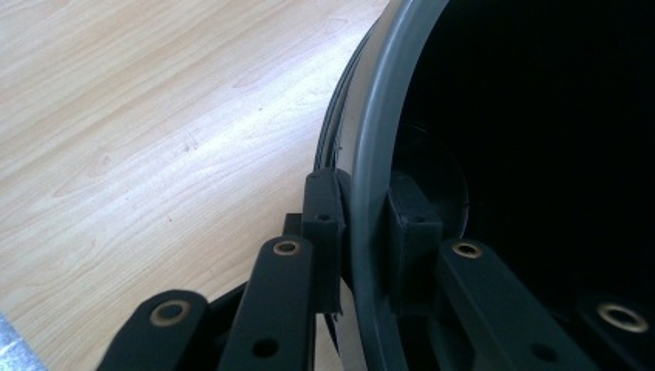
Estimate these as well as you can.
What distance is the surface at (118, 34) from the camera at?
0.357 meters
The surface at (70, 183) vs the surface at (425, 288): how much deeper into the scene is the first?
0.267 meters
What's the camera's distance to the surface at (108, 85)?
0.355 meters
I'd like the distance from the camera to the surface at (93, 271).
0.349 meters
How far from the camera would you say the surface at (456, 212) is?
0.292 meters
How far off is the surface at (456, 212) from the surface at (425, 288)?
0.230 meters
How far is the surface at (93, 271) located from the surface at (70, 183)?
0.095 meters
